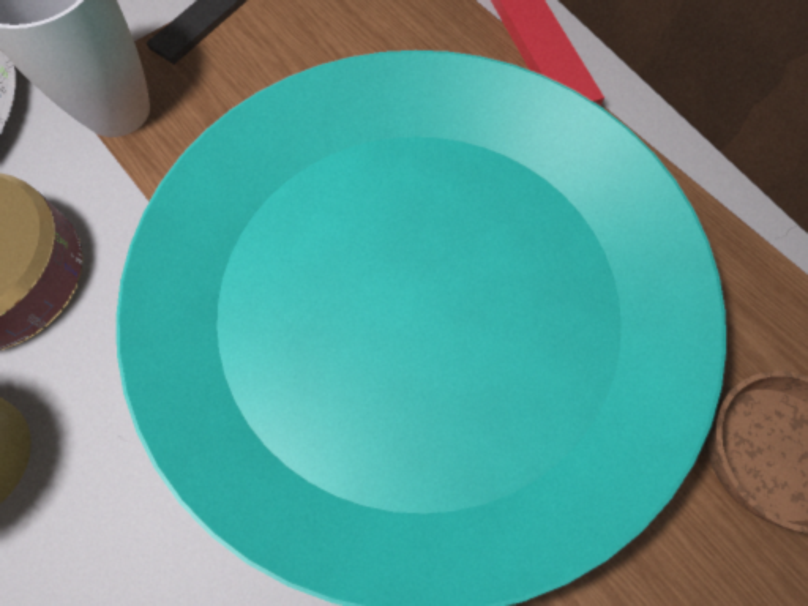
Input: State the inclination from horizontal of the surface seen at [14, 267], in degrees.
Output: 1
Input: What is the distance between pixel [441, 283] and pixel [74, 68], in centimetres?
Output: 19.9
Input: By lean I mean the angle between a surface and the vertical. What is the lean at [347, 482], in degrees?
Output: 90
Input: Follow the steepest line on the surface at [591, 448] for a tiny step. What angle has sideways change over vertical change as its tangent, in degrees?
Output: 54
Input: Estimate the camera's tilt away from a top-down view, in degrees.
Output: 22
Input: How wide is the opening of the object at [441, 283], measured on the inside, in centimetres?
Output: 26.7
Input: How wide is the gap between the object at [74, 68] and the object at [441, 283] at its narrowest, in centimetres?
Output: 4.9
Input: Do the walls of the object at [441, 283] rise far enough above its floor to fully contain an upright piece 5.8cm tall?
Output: No.
